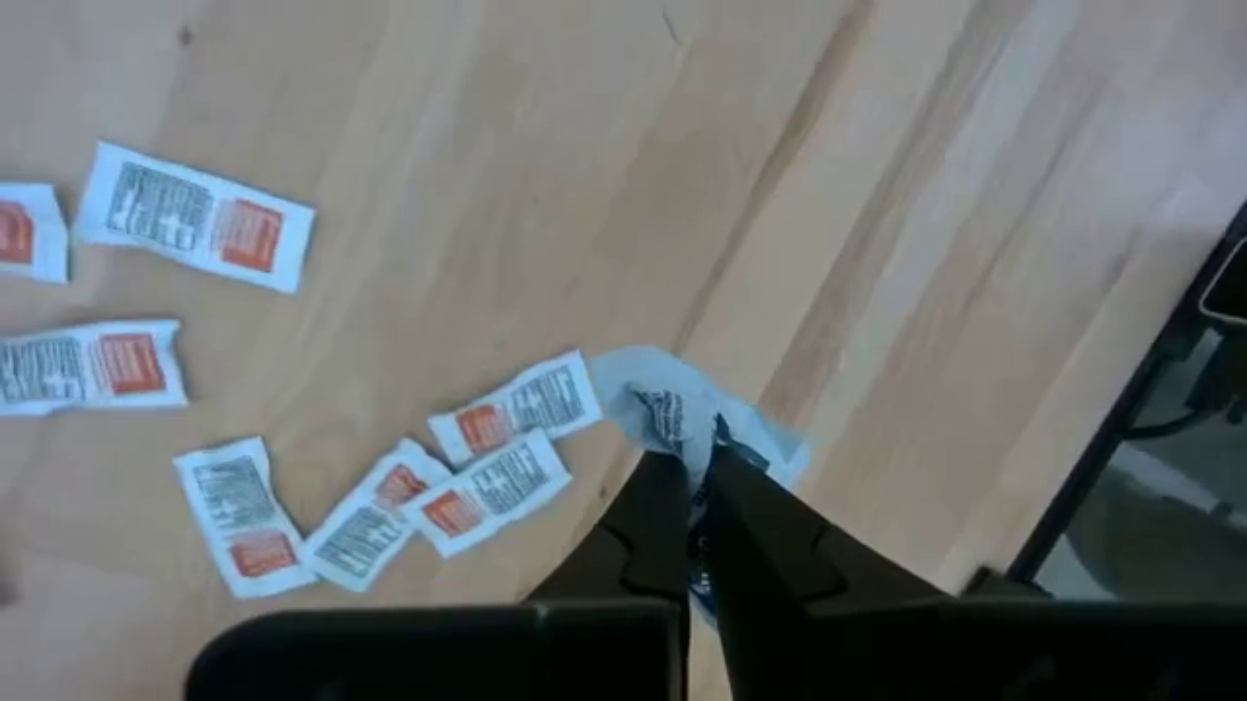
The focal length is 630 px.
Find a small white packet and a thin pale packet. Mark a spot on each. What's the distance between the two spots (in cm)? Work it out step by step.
Small white packet: pixel (548, 400), depth ≈ 24.3 cm
Thin pale packet: pixel (357, 542), depth ≈ 24.0 cm
Gap across the image ≈ 9.1 cm
Depth gap = 24.3 − 24.0 = 0.3 cm
Total distance = √(gap across the image² + depth gap²) = √(9.1² + 0.3²) = 9.1 cm
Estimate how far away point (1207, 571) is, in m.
0.36
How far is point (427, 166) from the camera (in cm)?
21.3
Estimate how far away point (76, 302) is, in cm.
19.9
